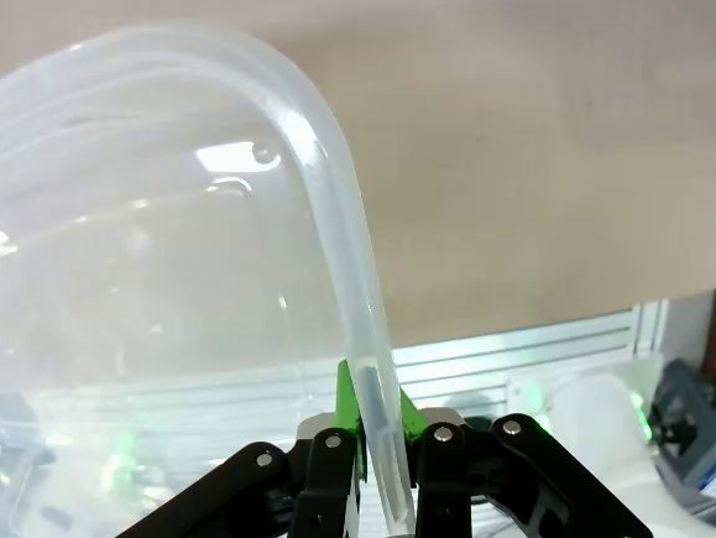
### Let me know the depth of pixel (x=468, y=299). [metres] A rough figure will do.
about 0.35 m

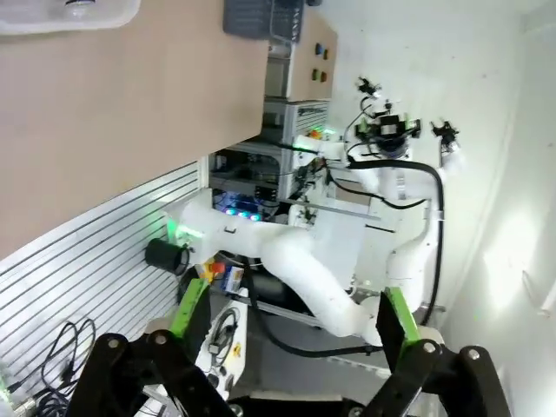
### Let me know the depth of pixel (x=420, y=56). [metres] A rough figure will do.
about 2.06 m

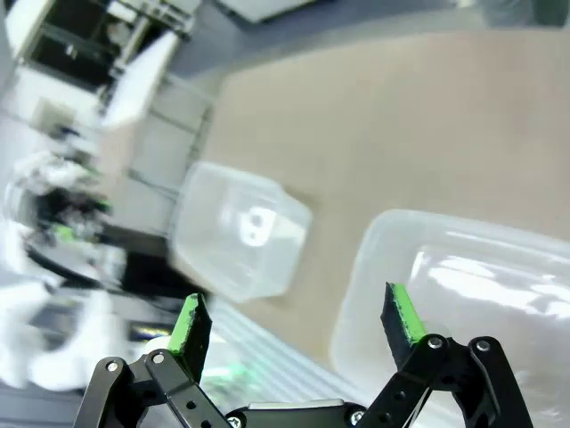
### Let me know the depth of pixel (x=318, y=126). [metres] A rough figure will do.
about 0.64 m

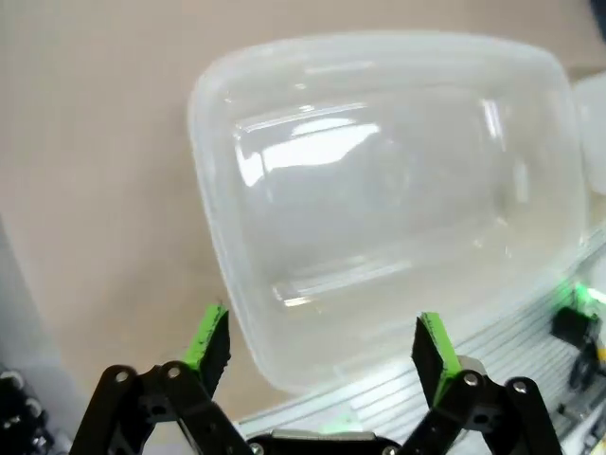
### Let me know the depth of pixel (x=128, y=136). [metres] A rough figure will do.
about 0.24 m

